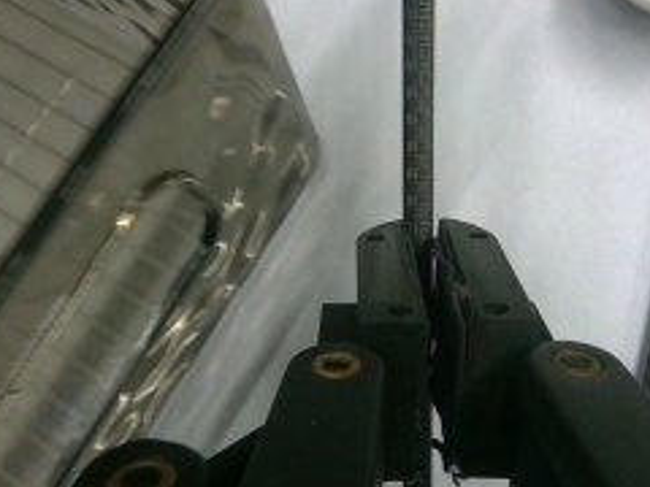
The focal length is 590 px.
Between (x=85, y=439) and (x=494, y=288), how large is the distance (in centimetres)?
8.2

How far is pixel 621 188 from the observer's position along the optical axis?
0.139 m

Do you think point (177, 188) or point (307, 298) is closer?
point (177, 188)

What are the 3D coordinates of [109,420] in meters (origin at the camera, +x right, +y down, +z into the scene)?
(-0.042, 0.035, 0.119)

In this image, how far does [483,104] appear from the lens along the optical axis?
0.493 ft

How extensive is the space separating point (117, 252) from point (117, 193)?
12 millimetres

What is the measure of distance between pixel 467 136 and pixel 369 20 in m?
0.044

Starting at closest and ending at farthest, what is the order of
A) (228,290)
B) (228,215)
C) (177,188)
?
(177,188)
(228,215)
(228,290)

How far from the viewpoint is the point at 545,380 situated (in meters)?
0.068

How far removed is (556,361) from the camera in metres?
0.072

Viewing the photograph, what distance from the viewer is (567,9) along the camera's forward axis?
6.02 inches

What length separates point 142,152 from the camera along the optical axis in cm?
8.5

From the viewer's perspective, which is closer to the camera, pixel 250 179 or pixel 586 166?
pixel 250 179

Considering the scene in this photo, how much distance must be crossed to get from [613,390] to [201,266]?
81 millimetres

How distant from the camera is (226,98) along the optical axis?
98mm

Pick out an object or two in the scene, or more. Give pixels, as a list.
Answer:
- chopstick (415,90)

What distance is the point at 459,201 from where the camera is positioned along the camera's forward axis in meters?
0.145

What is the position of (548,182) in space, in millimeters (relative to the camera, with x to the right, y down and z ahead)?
(55, -15, 142)
